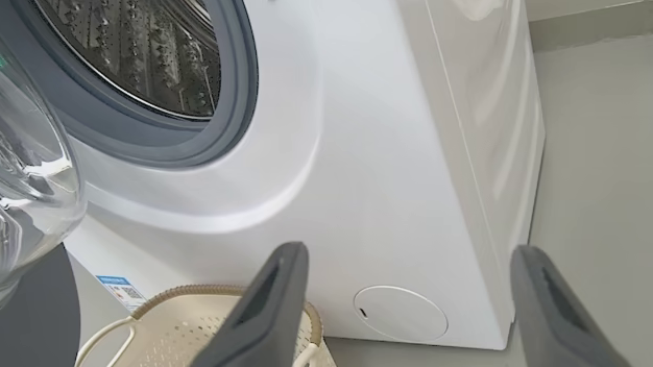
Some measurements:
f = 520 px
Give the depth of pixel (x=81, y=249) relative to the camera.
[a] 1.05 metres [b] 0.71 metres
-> b
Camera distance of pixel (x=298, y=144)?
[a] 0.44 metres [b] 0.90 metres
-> a
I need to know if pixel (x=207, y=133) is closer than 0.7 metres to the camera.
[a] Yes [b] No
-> a
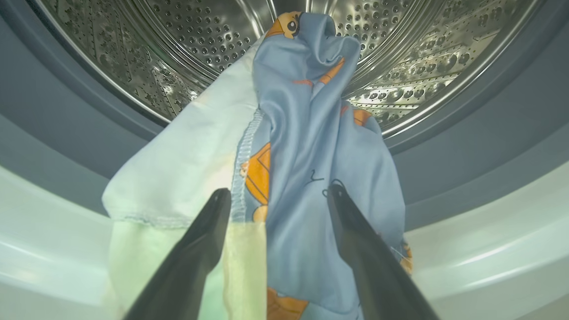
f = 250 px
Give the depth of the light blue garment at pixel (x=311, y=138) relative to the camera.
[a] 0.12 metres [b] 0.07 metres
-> a
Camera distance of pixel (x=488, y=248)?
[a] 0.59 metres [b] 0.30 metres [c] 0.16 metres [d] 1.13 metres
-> c
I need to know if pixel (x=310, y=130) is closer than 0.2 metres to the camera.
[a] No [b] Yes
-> b
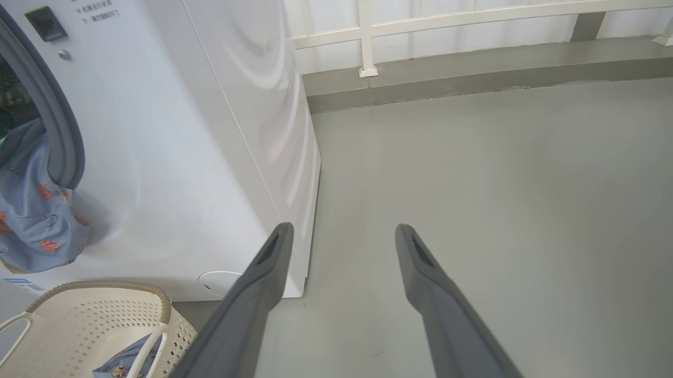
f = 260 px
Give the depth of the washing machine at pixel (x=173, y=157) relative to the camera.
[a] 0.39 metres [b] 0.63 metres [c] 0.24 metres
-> c
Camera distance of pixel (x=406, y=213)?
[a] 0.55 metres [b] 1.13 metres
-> a
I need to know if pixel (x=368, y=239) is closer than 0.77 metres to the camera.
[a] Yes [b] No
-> a
